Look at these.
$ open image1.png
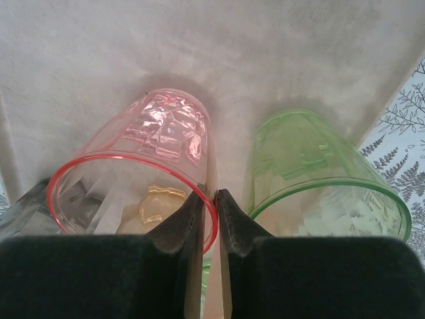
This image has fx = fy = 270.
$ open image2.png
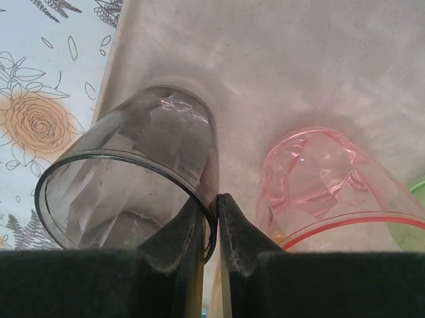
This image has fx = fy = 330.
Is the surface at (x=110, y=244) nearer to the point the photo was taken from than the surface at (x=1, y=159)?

Yep.

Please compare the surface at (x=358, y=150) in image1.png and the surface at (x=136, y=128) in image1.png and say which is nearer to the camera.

the surface at (x=136, y=128) in image1.png

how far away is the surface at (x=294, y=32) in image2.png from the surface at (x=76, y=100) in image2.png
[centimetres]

Estimated: 12.9 centimeters.

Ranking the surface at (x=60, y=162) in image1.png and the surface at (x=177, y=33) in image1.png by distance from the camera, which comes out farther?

The surface at (x=60, y=162) in image1.png is farther.

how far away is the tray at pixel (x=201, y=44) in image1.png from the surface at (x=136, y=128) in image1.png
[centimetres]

It's about 6.7 centimeters.

